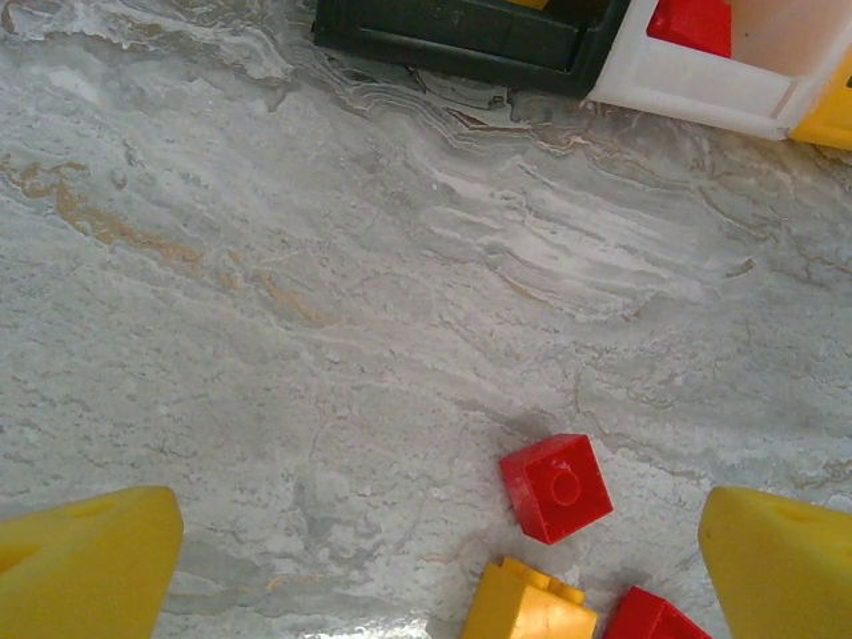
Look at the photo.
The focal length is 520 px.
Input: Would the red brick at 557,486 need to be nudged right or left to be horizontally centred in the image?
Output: left
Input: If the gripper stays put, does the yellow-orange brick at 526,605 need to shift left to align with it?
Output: yes
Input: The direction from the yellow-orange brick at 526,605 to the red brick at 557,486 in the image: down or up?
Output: up
